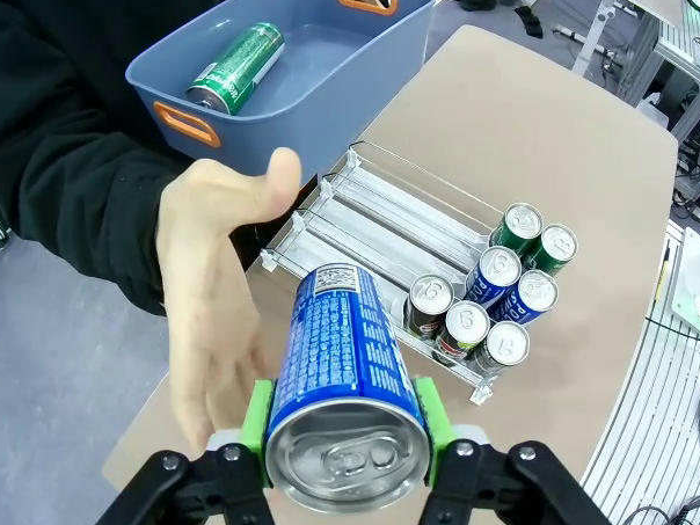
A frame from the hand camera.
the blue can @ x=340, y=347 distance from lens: 13 centimeters
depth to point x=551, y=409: 53 centimeters
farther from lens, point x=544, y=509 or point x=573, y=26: point x=573, y=26
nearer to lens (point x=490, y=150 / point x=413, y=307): point x=413, y=307
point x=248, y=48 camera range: 38 centimeters
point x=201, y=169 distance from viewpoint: 24 centimeters
